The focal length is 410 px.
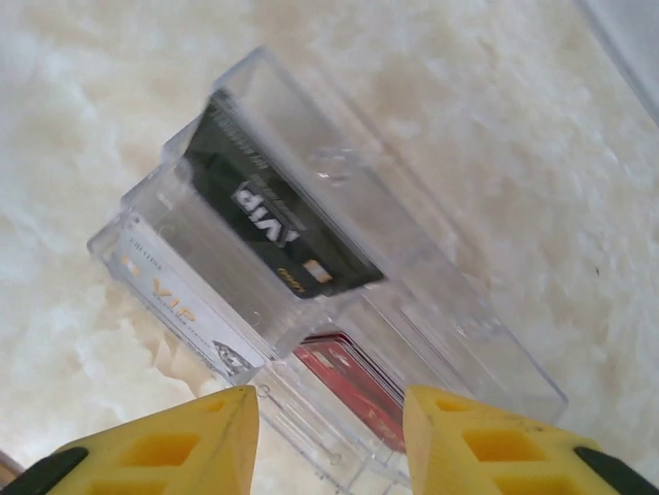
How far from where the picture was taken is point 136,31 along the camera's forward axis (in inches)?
8.99

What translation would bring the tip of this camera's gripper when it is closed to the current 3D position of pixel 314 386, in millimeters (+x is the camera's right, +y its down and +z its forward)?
(-10, 45, 148)

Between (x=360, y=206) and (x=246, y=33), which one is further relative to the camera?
(x=246, y=33)

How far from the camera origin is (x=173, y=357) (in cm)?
21.8

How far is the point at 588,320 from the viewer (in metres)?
0.322

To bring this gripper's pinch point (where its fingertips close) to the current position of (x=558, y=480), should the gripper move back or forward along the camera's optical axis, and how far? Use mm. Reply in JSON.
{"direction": "back", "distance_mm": 36}

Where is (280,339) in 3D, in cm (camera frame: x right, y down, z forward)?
(-2.3, 4.1, 18.9)

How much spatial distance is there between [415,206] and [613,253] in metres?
0.193

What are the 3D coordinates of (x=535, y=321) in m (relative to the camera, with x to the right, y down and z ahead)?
(0.156, 0.052, 0.304)

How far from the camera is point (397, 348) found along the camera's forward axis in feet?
0.580

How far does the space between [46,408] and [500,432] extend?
0.215 meters

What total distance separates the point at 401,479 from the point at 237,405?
218 mm

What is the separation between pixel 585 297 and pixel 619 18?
0.840 ft

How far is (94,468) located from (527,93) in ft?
1.203

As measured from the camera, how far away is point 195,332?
21.2 cm

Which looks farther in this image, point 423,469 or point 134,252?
point 134,252

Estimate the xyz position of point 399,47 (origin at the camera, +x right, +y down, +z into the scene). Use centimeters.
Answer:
(4.9, -14.5, 28.7)

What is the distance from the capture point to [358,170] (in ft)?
0.525

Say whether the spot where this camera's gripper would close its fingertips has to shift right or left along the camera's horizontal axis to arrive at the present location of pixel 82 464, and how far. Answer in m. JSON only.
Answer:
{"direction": "left", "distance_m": 0.038}

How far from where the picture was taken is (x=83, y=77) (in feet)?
0.712

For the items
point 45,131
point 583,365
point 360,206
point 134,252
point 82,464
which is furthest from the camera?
point 583,365

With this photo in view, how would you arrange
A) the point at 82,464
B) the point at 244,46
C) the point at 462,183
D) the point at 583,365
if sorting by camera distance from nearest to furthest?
the point at 82,464 < the point at 244,46 < the point at 462,183 < the point at 583,365

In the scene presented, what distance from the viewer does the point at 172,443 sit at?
0.071m

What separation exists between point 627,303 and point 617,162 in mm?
123

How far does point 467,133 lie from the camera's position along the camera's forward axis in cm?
30.0

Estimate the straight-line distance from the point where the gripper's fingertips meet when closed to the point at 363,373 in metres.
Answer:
0.086

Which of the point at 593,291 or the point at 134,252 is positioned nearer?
the point at 134,252
